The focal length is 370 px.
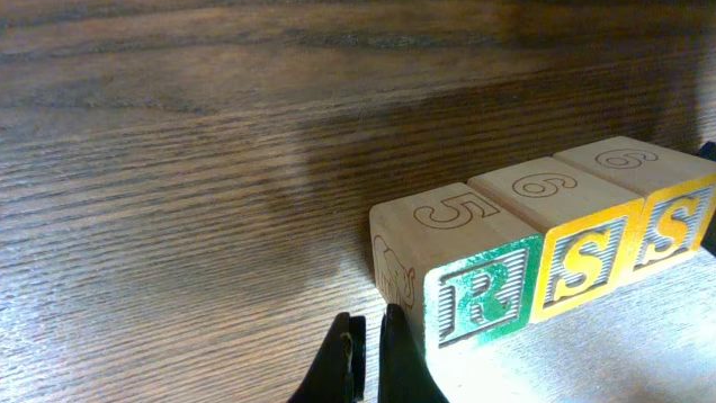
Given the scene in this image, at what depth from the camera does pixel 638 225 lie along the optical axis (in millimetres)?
93

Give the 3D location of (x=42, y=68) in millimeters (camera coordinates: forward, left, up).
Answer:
(64, 56, 24)

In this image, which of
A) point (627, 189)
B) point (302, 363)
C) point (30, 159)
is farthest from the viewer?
point (302, 363)

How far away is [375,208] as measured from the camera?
98 millimetres

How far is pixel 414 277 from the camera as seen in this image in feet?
0.260

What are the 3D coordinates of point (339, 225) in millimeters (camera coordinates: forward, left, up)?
(99, 5, -7)

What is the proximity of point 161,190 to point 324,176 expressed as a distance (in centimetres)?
3.7

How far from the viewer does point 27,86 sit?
64mm

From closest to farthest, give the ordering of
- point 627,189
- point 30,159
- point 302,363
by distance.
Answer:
point 30,159 < point 627,189 < point 302,363

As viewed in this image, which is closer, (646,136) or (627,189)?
(627,189)

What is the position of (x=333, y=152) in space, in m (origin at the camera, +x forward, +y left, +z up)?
(0.089, 0.006, 0.012)

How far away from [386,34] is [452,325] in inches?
2.64

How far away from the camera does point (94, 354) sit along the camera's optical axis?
0.091m

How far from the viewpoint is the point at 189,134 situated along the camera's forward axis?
77 millimetres

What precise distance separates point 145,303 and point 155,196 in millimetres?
29

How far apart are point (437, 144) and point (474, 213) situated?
0.069 feet

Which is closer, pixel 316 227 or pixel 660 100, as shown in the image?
pixel 316 227

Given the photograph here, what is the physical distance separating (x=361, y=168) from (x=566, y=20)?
67 mm

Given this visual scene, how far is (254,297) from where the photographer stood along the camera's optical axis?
0.100 m

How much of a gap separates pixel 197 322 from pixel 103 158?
0.158 feet

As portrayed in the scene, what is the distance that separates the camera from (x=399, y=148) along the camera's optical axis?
0.095 metres

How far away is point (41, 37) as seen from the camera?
6.2 centimetres

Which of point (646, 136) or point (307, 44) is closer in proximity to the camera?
point (307, 44)
